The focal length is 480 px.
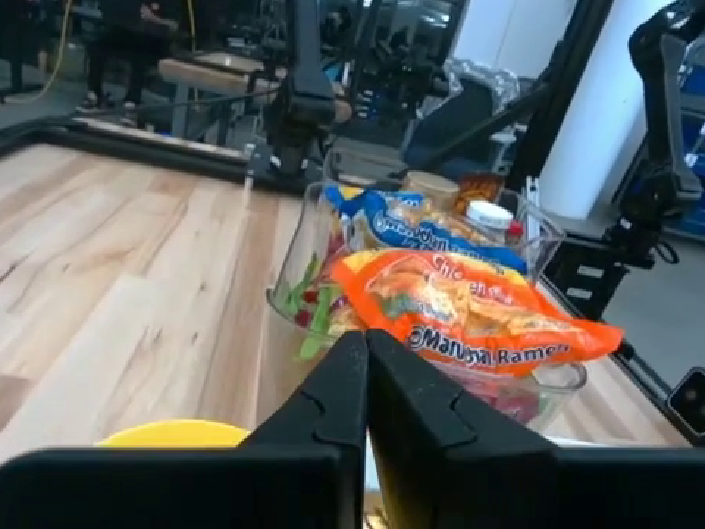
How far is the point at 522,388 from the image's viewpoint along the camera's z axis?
0.246 meters

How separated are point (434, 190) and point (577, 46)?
0.360 m

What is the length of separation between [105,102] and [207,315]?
15.338 feet

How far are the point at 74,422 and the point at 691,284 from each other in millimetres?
4368

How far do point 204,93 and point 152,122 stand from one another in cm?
64.5

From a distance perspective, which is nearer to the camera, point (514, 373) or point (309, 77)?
point (514, 373)

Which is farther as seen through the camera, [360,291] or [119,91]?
[119,91]

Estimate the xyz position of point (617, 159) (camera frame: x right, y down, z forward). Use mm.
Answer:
(2195, -872, 4054)

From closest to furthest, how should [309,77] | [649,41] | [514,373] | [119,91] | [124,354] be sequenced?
[514,373], [124,354], [309,77], [649,41], [119,91]

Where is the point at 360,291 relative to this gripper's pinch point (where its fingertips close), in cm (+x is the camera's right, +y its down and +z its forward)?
(0.1, -0.4, 17.8)

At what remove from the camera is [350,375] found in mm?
80

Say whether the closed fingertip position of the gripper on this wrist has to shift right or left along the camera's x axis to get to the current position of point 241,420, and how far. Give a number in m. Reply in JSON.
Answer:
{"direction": "left", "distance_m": 0.078}

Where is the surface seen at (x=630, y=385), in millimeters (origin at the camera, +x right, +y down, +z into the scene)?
(277, 121, 485)

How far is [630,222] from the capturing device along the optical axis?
0.838 meters

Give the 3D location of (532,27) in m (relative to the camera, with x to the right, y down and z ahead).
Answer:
(1.410, -1.867, 3.812)

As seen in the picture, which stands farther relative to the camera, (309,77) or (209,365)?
(309,77)

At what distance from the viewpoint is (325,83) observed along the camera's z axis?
0.688 metres

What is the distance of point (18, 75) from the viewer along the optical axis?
412.4 centimetres

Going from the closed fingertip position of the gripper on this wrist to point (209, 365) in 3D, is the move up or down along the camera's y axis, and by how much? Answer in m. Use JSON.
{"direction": "down", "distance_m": 0.056}

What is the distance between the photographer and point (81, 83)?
4.414m

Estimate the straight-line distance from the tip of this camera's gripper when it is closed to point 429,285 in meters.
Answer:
0.170

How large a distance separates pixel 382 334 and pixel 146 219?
1.659ft

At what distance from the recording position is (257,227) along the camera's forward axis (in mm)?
604

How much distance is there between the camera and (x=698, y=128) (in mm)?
3950

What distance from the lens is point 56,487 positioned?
34mm

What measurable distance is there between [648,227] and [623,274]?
0.288ft

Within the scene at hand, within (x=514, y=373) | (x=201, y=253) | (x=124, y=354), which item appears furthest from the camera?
(x=201, y=253)
